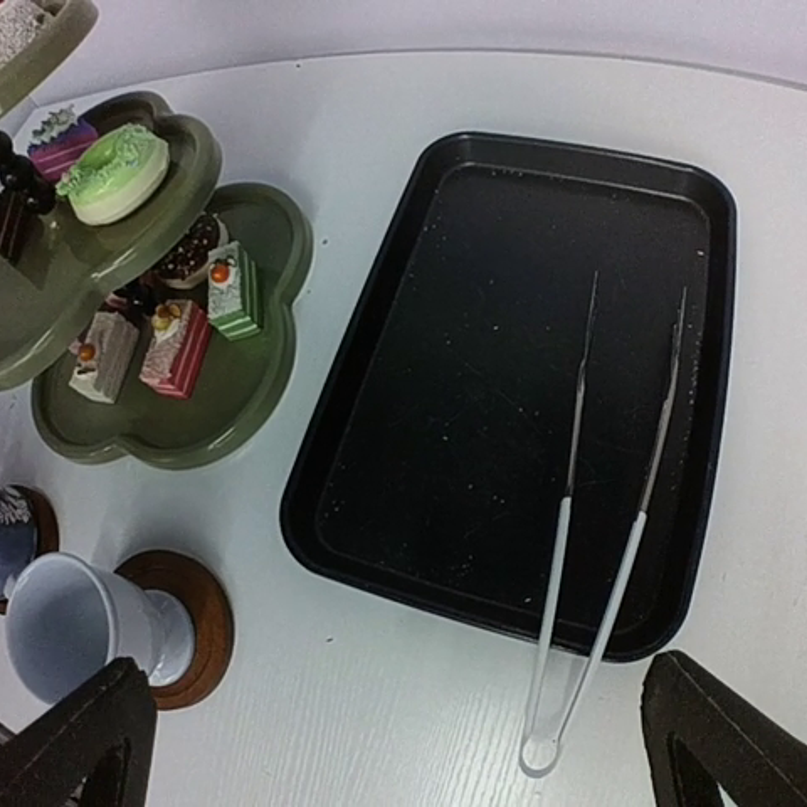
What distance separates the black tray near [431, 474] from the camera?
(a) 0.250 m
(b) 0.351 m
Answer: b
Is the black tray near [431, 474] sitting left or right of the fingertips?
(a) right
(b) left
Answer: a
